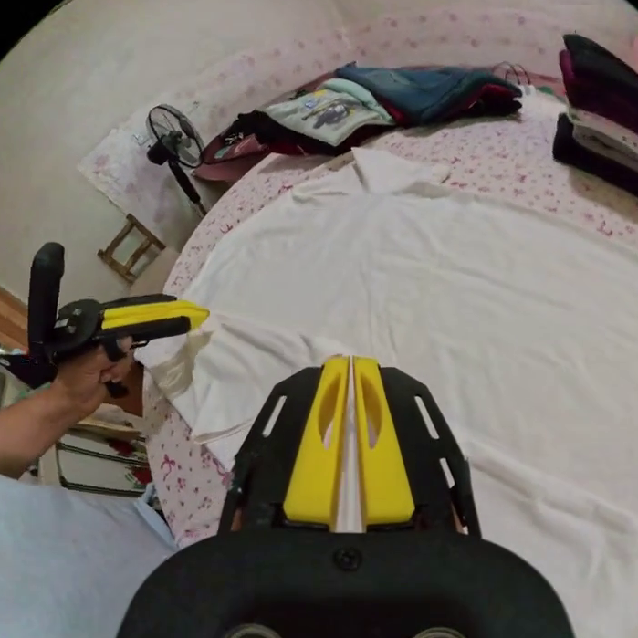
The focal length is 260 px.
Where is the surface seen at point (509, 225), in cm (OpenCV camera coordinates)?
(19.2, -10.5, 21.4)

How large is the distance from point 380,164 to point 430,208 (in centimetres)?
15.0

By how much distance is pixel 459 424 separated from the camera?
144mm

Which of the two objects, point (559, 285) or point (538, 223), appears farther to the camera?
point (538, 223)

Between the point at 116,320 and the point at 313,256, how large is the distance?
0.704 feet

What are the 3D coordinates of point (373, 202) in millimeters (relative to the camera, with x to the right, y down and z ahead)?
(66, -151, 311)

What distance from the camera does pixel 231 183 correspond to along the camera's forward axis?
138.3cm

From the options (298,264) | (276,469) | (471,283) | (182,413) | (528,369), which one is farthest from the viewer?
(298,264)

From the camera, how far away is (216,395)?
0.238m

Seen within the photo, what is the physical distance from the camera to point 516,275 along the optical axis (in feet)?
0.603

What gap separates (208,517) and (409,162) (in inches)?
19.94

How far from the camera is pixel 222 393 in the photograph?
0.777ft

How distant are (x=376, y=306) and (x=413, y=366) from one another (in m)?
0.066

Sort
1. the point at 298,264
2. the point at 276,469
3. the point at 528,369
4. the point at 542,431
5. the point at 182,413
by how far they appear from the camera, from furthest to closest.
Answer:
1. the point at 298,264
2. the point at 182,413
3. the point at 528,369
4. the point at 542,431
5. the point at 276,469

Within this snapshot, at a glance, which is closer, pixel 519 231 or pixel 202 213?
pixel 519 231

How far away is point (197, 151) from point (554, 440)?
1.551 metres

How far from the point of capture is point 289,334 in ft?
0.796

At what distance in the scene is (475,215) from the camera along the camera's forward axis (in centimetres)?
23.7

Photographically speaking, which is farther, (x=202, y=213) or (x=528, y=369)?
(x=202, y=213)

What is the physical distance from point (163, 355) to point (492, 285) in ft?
1.262

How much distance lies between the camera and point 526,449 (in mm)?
114

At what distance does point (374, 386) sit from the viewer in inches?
3.71

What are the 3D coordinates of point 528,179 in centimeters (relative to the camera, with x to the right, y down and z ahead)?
(26.0, -19.6, 24.0)
